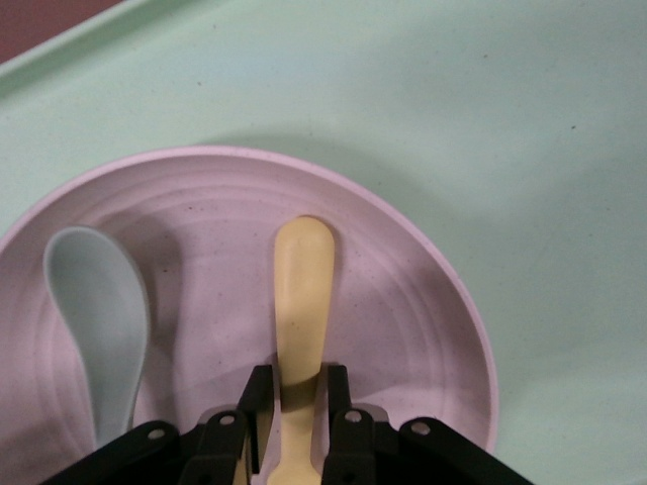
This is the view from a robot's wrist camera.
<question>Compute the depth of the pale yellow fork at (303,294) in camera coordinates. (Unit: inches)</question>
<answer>6 in</answer>
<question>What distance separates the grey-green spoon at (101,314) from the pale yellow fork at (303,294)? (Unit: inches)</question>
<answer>3 in</answer>
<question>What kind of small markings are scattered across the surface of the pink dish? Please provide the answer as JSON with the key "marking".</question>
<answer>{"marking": "dark speckles"}</answer>
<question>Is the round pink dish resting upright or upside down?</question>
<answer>The round pink dish is resting upright.</answer>
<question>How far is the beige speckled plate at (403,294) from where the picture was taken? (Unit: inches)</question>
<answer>6 in</answer>
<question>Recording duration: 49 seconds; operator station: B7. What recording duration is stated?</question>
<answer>49 seconds</answer>
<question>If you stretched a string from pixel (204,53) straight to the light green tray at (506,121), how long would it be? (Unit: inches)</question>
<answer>4 in</answer>
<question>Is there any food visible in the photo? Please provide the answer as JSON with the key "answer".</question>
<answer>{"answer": "no"}</answer>
